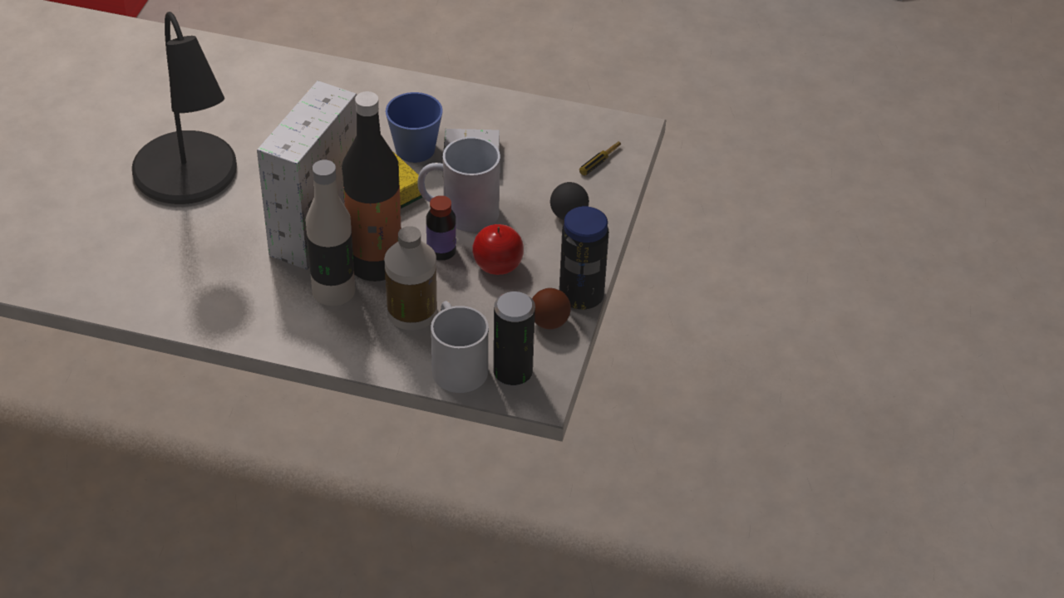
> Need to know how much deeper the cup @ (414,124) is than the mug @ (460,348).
about 0.40 m
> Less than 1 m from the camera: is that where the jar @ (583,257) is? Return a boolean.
false
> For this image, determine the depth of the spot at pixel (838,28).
about 4.19 m
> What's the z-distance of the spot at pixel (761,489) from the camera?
about 3.26 m
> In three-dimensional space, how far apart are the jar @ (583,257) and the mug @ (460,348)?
about 0.22 m
